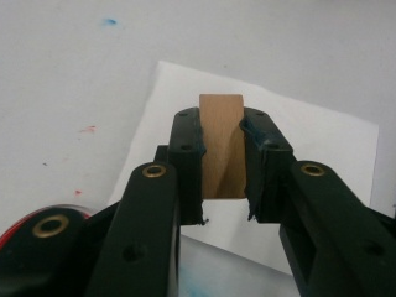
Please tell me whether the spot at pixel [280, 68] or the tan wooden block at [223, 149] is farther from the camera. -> spot at pixel [280, 68]
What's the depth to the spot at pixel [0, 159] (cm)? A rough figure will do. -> 19
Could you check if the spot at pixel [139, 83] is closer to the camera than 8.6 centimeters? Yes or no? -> No.
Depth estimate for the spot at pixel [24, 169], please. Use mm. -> 180
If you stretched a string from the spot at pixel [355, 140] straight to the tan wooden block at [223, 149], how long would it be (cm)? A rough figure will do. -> 11
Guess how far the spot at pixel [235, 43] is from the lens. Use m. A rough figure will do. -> 0.20
